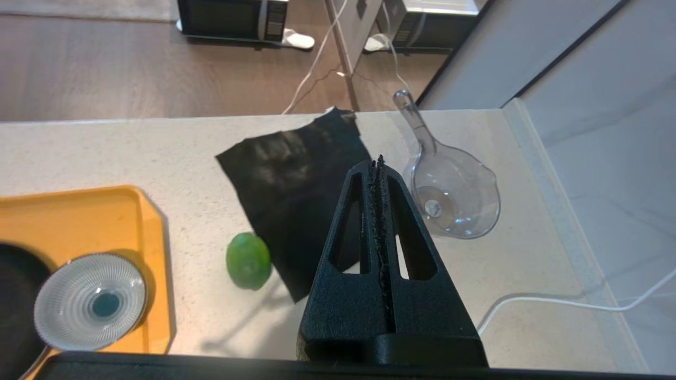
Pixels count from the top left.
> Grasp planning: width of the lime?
61 mm.
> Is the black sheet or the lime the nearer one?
The lime.
